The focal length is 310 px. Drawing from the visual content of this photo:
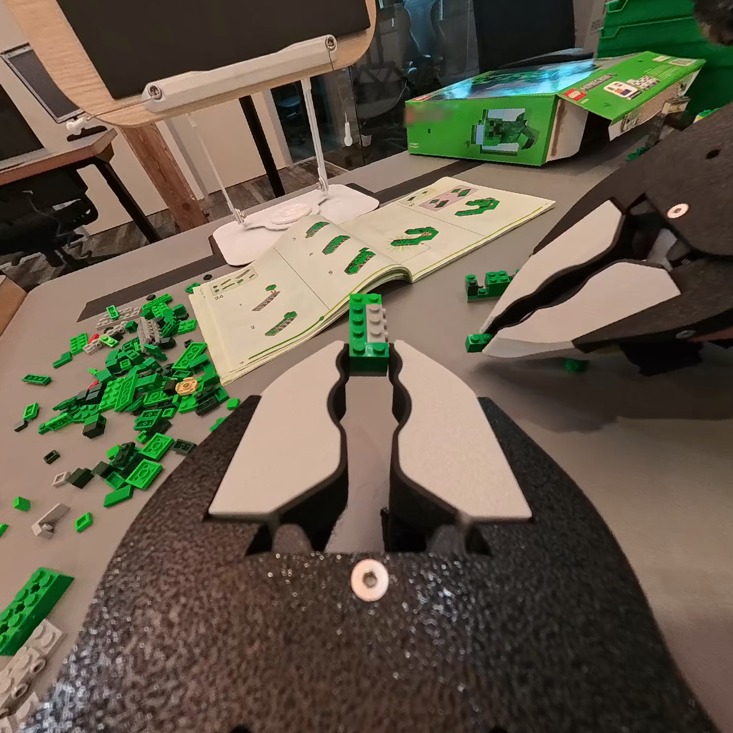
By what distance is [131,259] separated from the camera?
0.47 meters

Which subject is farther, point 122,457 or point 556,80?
point 556,80

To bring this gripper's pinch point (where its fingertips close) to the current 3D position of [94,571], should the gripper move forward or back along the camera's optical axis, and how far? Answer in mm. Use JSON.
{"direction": "forward", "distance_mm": 23}

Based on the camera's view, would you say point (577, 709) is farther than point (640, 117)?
No

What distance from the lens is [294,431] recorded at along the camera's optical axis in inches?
3.25

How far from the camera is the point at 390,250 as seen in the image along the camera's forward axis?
336 millimetres

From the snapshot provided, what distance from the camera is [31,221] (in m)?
1.22

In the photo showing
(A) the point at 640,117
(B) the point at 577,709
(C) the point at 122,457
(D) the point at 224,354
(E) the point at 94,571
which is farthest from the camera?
(A) the point at 640,117

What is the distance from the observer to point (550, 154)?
404mm

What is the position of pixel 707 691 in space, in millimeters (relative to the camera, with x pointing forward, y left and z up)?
(102, -114, -108)

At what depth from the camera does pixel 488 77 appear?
1.717ft

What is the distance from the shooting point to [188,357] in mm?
273

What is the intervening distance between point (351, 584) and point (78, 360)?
1.283 feet

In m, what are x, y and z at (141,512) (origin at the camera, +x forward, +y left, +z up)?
(0.063, 0.046, -0.030)

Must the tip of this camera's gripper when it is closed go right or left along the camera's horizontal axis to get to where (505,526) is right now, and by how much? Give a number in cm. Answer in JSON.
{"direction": "right", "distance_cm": 2.8}

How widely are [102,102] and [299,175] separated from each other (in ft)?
10.81

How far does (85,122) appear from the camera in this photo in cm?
199.0

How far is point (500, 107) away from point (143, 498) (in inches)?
22.82

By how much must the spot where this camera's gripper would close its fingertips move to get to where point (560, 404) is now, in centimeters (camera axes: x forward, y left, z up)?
(3.8, -11.5, -3.2)

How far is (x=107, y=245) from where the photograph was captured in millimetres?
2750

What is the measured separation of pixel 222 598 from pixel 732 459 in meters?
0.22

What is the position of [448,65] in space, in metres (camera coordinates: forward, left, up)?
(2.815, -0.750, 2.759)

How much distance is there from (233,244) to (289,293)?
7.34 inches

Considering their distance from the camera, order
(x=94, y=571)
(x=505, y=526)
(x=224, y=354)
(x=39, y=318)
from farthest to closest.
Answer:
(x=39, y=318), (x=224, y=354), (x=94, y=571), (x=505, y=526)

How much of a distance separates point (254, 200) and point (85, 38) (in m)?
2.96

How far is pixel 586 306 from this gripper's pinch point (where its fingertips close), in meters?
0.11
